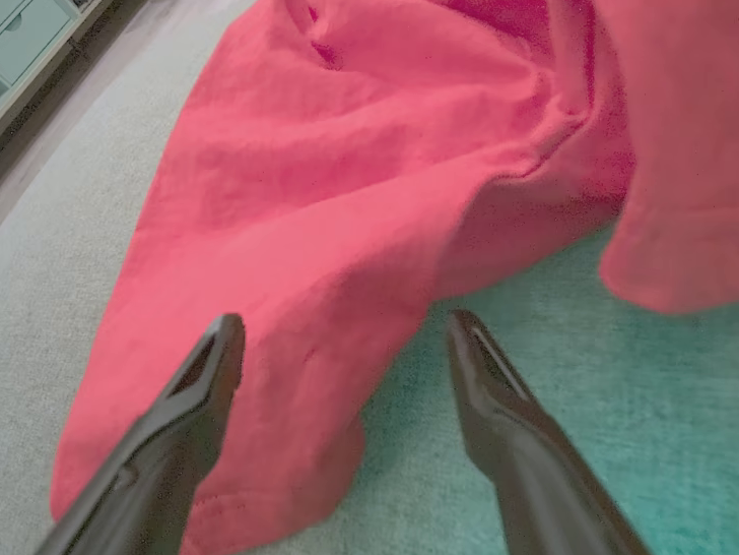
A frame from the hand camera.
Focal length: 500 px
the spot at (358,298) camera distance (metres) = 0.109
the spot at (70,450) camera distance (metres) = 0.143
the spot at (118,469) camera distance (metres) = 0.067
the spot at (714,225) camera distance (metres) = 0.092
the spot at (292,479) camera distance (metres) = 0.118
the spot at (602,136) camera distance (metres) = 0.102
